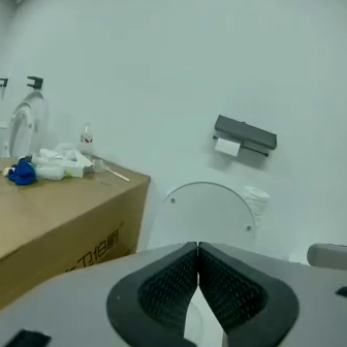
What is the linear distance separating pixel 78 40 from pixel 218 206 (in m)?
1.44

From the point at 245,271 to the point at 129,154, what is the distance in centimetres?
89.2

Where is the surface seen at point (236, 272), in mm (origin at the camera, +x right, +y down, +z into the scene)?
(30, 51, 68)

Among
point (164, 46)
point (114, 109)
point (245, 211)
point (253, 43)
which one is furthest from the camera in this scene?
point (114, 109)

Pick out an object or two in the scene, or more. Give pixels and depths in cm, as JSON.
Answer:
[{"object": "upright lid", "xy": [209, 215], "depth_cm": 50.7}]

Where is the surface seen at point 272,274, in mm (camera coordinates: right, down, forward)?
(46, 50, 59)

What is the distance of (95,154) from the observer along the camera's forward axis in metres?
0.98

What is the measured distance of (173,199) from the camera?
1.779ft

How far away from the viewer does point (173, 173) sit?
83.5cm

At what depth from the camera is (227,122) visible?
0.65m

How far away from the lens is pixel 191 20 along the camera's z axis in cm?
61.2

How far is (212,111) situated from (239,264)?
0.73m

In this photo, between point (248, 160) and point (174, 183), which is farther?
point (174, 183)

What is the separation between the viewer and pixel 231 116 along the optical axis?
672mm

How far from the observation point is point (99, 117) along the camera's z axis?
0.91 metres

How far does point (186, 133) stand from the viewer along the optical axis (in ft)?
2.50

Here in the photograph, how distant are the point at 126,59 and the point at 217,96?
0.58m

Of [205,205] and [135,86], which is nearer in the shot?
[205,205]
